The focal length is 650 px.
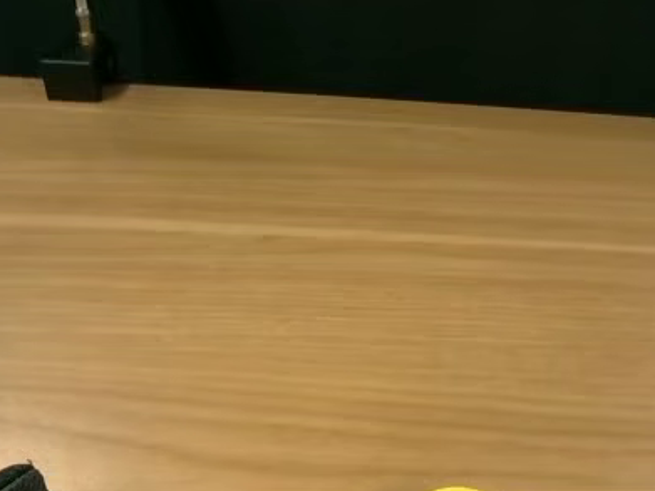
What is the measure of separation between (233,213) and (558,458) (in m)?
0.250

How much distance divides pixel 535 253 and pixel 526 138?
0.580 feet

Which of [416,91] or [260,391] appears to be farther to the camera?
[416,91]

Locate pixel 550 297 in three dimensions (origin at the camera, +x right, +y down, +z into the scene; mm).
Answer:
(128, 30, 368)

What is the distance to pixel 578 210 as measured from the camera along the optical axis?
45.2 centimetres

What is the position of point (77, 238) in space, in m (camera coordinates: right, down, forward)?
(-0.149, -0.004, 0.397)

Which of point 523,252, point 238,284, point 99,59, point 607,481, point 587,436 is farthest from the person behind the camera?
point 99,59

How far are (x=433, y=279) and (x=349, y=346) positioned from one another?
78 mm

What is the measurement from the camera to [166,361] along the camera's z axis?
12.37 inches

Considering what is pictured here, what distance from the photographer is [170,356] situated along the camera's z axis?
1.042 feet

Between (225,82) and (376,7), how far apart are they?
0.602 feet

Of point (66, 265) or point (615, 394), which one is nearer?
point (615, 394)

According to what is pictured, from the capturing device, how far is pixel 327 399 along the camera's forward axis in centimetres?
29.8

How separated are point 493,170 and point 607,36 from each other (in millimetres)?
277

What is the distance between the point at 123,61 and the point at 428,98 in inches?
13.22

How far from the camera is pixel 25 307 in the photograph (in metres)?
0.343

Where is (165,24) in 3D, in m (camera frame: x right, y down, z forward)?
(-0.171, -0.234, 0.701)

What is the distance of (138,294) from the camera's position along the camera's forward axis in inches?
14.00

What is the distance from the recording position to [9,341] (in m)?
0.322

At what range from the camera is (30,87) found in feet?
1.935

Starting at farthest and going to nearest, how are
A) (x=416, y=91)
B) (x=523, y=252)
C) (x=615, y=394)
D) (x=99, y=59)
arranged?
(x=416, y=91) → (x=99, y=59) → (x=523, y=252) → (x=615, y=394)

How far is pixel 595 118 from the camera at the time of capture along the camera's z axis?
595 millimetres

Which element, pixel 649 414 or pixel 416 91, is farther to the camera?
pixel 416 91
